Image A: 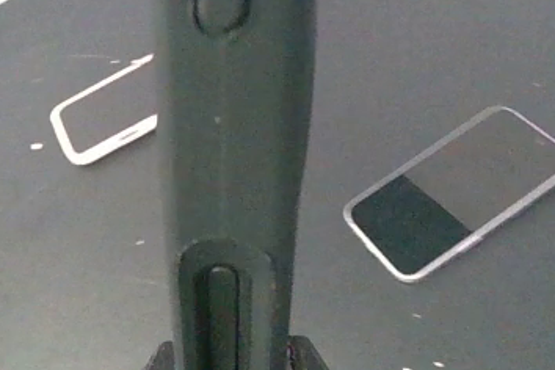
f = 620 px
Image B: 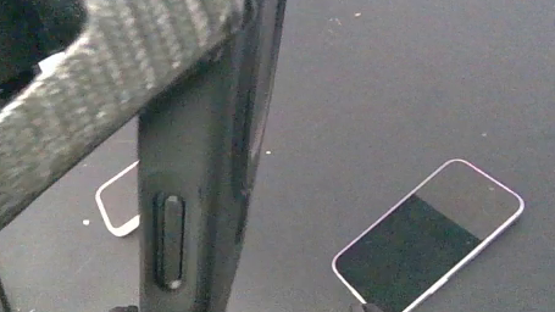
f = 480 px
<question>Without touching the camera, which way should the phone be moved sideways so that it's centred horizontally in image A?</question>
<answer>Left</answer>
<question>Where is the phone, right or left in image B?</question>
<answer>Right</answer>
